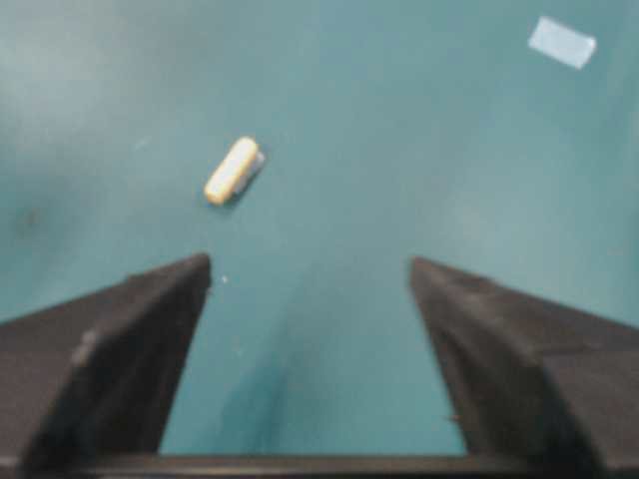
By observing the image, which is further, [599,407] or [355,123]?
[355,123]

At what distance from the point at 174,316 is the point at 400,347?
0.367 ft

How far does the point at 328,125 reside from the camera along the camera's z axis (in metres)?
0.244

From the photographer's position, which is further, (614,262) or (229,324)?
(614,262)

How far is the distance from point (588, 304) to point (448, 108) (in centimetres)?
9.3

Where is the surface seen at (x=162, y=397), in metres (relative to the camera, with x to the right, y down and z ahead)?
(-0.030, 0.030, 0.129)

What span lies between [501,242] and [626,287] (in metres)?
0.053

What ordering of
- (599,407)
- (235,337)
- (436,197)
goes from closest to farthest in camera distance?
(599,407) < (235,337) < (436,197)

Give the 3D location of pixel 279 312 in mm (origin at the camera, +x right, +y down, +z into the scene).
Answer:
(-12, 22, 216)

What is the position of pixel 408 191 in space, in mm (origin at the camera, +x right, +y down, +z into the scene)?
(35, -21, 242)

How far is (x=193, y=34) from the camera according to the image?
24.5 cm

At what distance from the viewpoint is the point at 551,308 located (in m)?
0.104

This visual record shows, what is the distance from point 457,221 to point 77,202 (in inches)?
5.29

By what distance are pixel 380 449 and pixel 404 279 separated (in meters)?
0.059

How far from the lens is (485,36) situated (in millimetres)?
276

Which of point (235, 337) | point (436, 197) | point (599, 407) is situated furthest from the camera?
point (436, 197)

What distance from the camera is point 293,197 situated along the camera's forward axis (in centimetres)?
23.1

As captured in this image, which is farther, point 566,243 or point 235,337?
point 566,243

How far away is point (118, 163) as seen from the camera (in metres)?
0.222

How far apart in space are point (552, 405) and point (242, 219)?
0.155 metres

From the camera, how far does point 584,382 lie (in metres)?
0.080

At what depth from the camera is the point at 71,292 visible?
0.667 feet

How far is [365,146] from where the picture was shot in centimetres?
24.4
